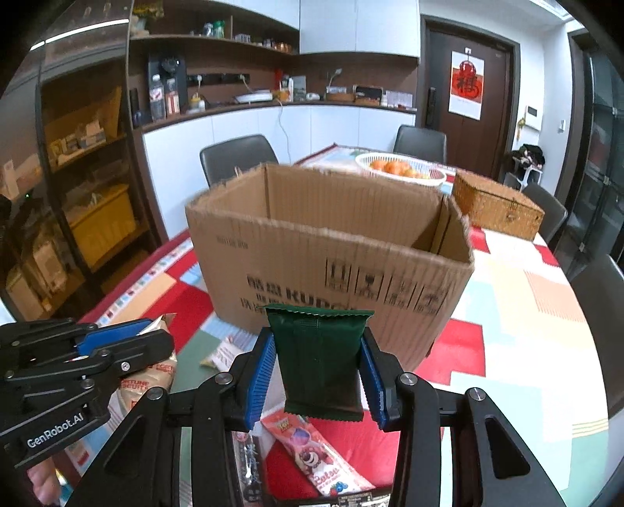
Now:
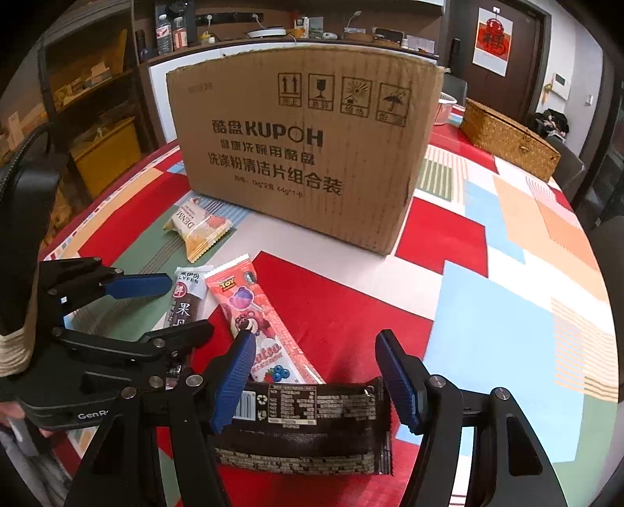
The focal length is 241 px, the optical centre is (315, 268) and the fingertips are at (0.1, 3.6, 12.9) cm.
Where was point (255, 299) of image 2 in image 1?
[311, 437]
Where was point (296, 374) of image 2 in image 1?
[353, 484]
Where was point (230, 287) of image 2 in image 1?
[287, 428]
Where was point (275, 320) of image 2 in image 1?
[330, 450]
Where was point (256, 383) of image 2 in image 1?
[325, 498]
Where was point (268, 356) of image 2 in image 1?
[330, 476]
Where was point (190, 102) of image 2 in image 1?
[219, 251]
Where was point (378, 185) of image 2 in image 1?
[407, 347]
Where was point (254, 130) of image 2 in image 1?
[295, 297]
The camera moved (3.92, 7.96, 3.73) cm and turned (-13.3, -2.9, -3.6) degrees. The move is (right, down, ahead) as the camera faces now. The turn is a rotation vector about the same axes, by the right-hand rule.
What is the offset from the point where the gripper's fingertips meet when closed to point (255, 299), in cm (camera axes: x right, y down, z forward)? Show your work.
In image 1: (311, 437)
Lens distortion: too large to triangulate
Depth by eye ~ 16.0 cm
Right of the camera = (x - centre x) * depth / focal length = (255 - 315) * 16.0 / 241 = -4.0 cm
Down from the camera = (y - centre y) * depth / focal length = (299 - 268) * 16.0 / 241 = 2.1 cm
From the fingertips = (right, down, depth) - fingertips = (-4.0, 2.1, 16.0) - (0.1, 3.6, 12.9) = (-4.1, -1.5, 3.1) cm
Between the fingers? no
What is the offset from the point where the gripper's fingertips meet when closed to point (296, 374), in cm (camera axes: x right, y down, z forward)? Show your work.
In image 1: (353, 484)
Lens distortion: too large to triangulate
Depth by eye ~ 13.3 cm
Right of the camera ~ -1.1 cm
Down from the camera ~ 6.3 cm
From the fingertips = (right, down, depth) - fingertips = (-1.1, 6.3, 13.3) - (0.1, 3.6, 12.9) = (-1.2, 2.7, 0.4) cm
Between the fingers? no
